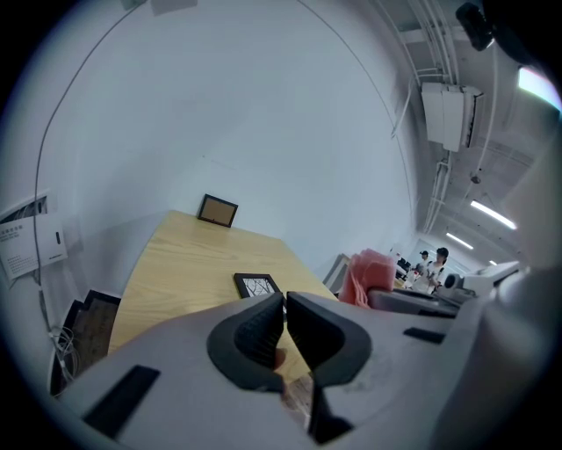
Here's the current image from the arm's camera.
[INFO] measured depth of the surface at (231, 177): 53 cm.
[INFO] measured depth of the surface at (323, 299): 9 cm.
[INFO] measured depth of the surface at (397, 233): 217 cm.
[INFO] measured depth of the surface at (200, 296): 22 cm.
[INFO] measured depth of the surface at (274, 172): 61 cm.
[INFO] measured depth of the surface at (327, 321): 6 cm.
